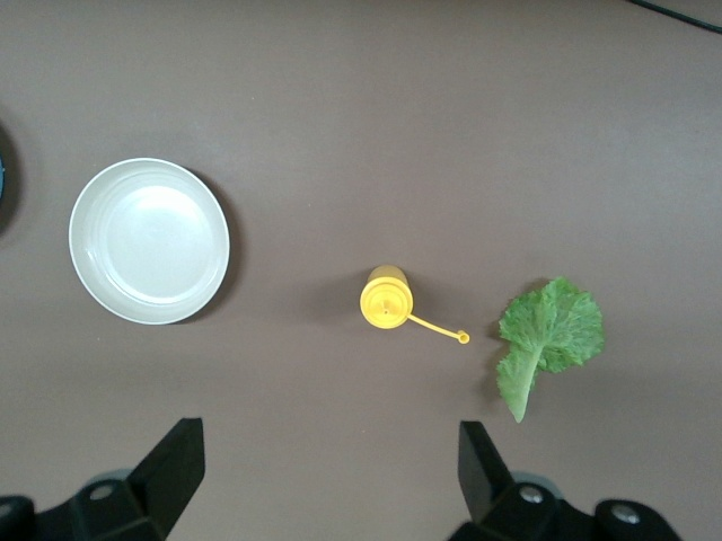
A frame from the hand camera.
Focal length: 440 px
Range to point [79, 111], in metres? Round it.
0.53 m
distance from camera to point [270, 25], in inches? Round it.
20 in
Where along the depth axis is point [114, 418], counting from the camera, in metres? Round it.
0.58 m
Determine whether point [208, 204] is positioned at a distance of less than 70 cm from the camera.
Yes
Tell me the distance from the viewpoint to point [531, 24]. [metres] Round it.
0.49 m
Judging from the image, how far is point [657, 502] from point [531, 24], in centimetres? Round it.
60 cm
